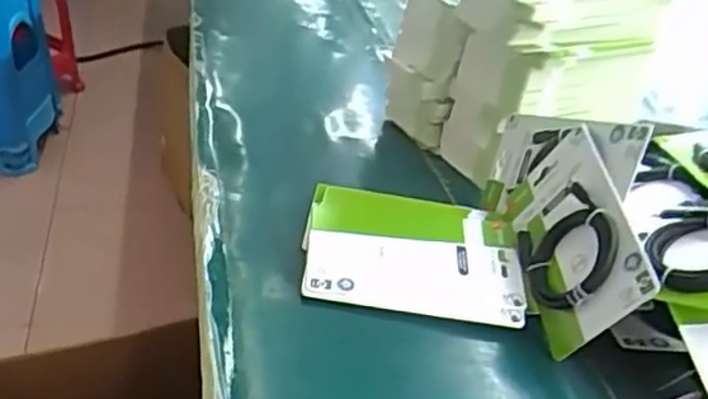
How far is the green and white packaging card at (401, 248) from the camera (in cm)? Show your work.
Edge pixels: (302, 241), (522, 274)
Actual size: about 20.1 cm
Size in the image = sqrt((522 - 302)^2 + (274 - 241)^2) = 222 px
Focal length: about 720 px
Depth = focal length * actual size / size in the image = 720 * 20.1 / 222 = 65.2 cm
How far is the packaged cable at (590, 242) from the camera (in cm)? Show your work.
Edge pixels: (549, 129), (562, 360)
Actual size: about 18.9 cm
Size in the image = sqrt((562 - 549)^2 + (360 - 129)^2) = 231 px
Depth = focal length * actual size / size in the image = 720 * 18.9 / 231 = 58.9 cm
